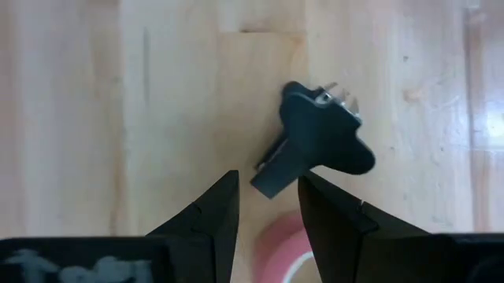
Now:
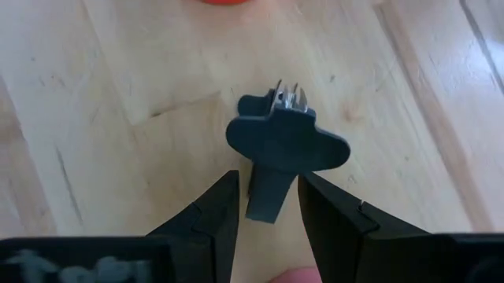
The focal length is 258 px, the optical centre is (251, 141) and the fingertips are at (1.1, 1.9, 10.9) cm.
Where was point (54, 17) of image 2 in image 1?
out of view
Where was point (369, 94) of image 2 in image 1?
[432, 84]
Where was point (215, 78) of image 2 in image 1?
[308, 19]
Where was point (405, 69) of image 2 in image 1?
[468, 74]
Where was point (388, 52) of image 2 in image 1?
[460, 55]
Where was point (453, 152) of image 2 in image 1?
[482, 158]
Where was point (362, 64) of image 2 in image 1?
[435, 56]
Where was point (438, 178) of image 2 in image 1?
[461, 175]
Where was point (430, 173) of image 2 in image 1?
[456, 168]
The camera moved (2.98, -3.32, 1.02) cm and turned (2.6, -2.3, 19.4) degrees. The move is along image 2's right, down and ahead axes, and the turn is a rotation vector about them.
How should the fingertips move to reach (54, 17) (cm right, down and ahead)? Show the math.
Match in image 1: out of view, so can't triangulate
Depth ≈ 12.1 cm
Right of the camera = (x - centre x) * depth / focal length = (54 - 251) * 12.1 / 258 = -9.2 cm
Down from the camera = (y - centre y) * depth / focal length = (17 - 141) * 12.1 / 258 = -5.8 cm
Offset = (right, down, depth) - fingertips = (-9.2, -5.8, 12.1) - (1.1, 1.9, 10.9) = (-10.3, -7.7, 1.2) cm
Between the fingers? no
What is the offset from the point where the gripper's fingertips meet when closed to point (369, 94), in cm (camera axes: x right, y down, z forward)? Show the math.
Match in image 1: (432, 84)
Lens distortion: small
With the camera's turn undone = (432, 84) rotated by (-2.6, 2.3, -19.4) degrees = (417, 35)
Disparity in y = 35 - 94 = -59 px
Pixels from centre = 35 - 141 = -106 px
Depth = (focal length * move down - pixels from centre * move ahead) / disparity = (258 * (-3.32) - (-106) * 1.02) / (-59) = (-856.56 - (-108.12)) / (-59) = -748.44 / (-59) = 12.7 cm
Right of the camera = (x - centre x) * depth / focal length = (369 - 251) * 12.7 / 258 = 5.8 cm
Down from the camera = (y - centre y) * depth / focal length = (94 - 141) * 12.7 / 258 = -2.3 cm
Offset = (right, down, depth) - fingertips = (5.8, -2.3, 12.7) - (1.1, 1.9, 10.9) = (4.7, -4.2, 1.8) cm
Between the fingers? no
